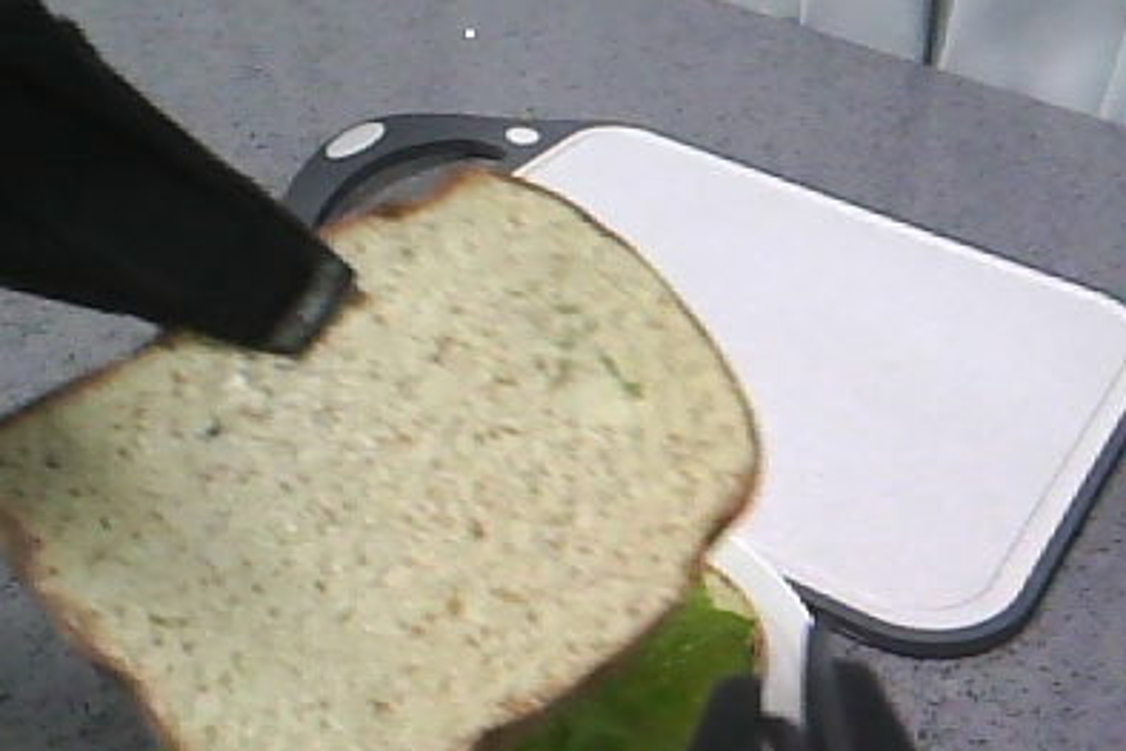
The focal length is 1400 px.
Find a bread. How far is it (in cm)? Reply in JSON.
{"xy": [350, 555], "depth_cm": 26.6}
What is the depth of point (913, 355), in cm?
57.9
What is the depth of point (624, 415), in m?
0.29
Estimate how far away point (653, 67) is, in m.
0.78
